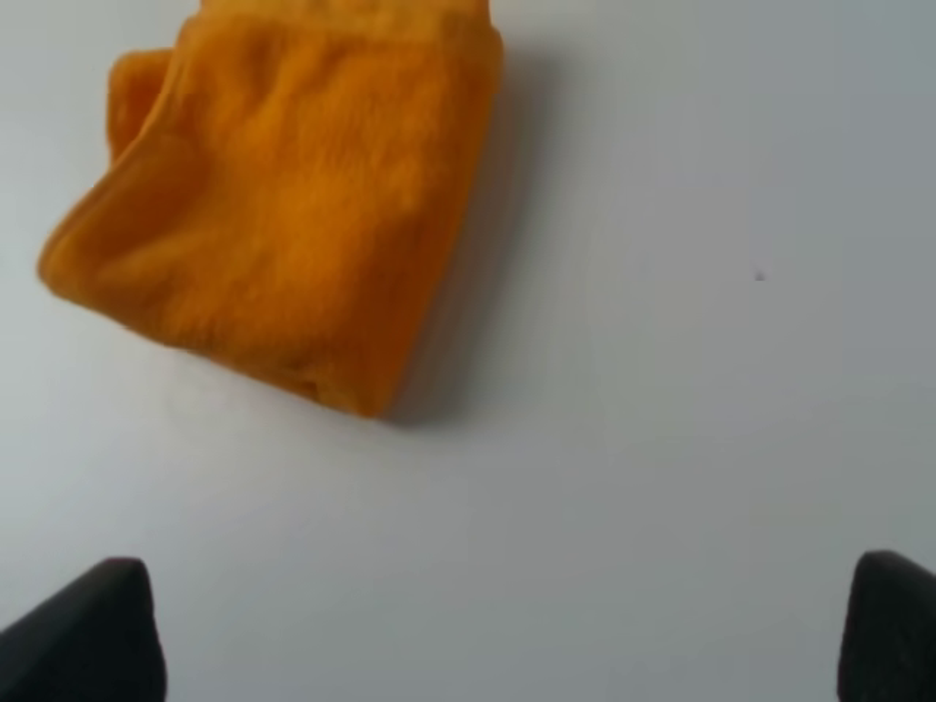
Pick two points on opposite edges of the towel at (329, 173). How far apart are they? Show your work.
Real size ≈ 18.4 cm
Endpoints: (110, 91), (460, 223)
Size in pixels = √((460 - 110)² + (223 - 91)²) = 374 px
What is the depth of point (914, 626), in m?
0.10
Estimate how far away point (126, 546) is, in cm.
43.3
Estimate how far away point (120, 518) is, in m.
0.44
